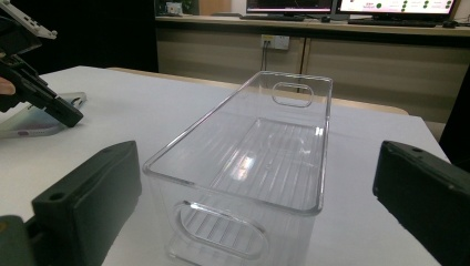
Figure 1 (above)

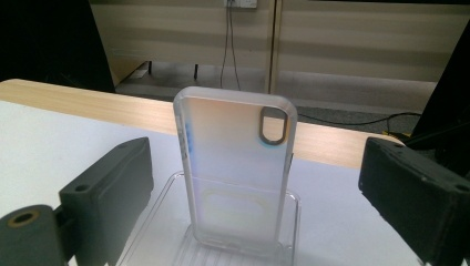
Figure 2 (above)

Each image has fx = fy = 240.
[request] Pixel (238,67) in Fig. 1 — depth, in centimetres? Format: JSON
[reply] {"estimate_cm": 159.4}
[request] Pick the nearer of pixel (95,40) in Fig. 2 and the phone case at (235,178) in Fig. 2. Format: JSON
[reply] {"estimate": "phone case at (235,178) in Fig. 2"}
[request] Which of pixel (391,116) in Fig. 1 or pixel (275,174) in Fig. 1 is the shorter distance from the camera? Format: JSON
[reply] {"estimate": "pixel (275,174) in Fig. 1"}
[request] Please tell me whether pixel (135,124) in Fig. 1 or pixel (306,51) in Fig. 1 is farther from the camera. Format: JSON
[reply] {"estimate": "pixel (306,51) in Fig. 1"}
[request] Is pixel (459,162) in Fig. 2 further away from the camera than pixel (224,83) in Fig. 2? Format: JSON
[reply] {"estimate": false}
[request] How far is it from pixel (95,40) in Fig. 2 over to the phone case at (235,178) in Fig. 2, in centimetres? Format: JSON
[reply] {"estimate_cm": 126.7}
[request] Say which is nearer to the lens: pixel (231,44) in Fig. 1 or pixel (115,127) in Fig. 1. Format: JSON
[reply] {"estimate": "pixel (115,127) in Fig. 1"}
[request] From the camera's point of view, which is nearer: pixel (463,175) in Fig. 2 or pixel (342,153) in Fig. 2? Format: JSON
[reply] {"estimate": "pixel (342,153) in Fig. 2"}
